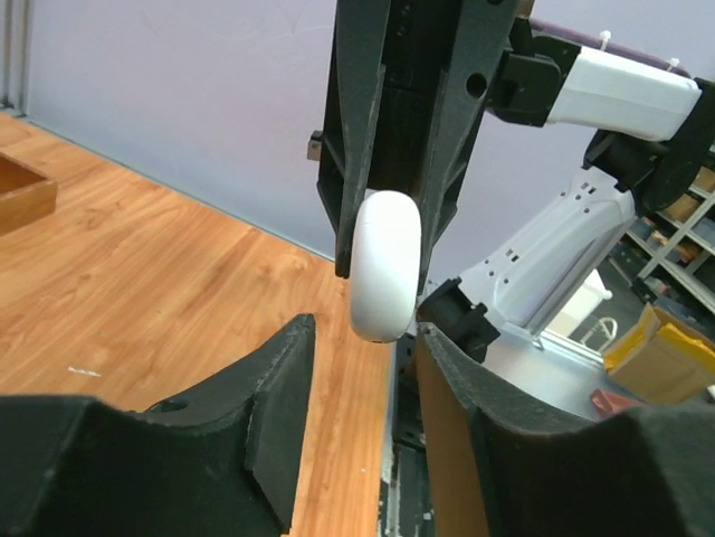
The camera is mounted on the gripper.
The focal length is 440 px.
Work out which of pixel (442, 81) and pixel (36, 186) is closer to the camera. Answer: pixel (442, 81)
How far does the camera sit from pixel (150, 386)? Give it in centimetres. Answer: 40.3 centimetres
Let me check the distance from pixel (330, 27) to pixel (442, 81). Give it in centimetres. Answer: 58.0 centimetres
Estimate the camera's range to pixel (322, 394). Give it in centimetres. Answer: 48.8 centimetres
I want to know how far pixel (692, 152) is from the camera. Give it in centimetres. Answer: 41.1 centimetres
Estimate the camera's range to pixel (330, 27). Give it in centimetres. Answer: 65.5 centimetres
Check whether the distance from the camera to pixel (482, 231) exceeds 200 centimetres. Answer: no
